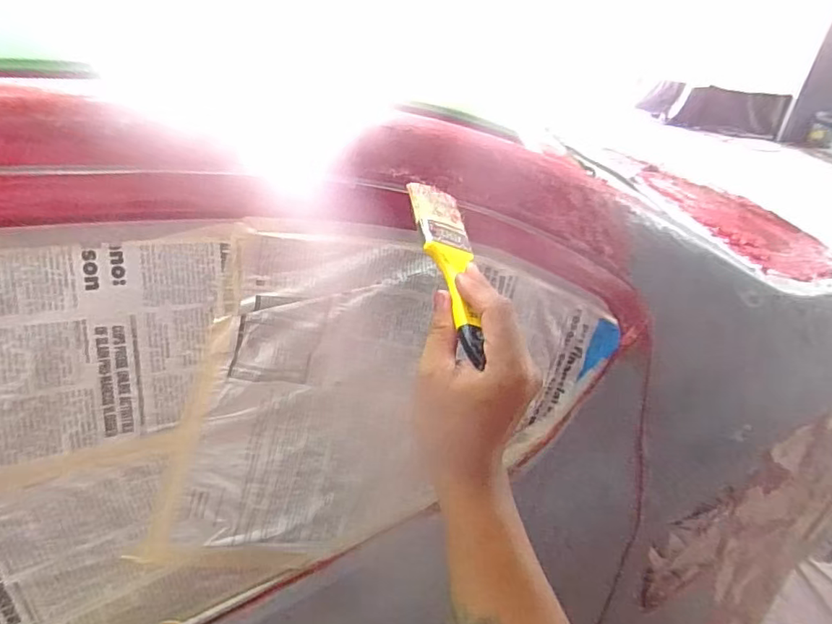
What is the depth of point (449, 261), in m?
0.425
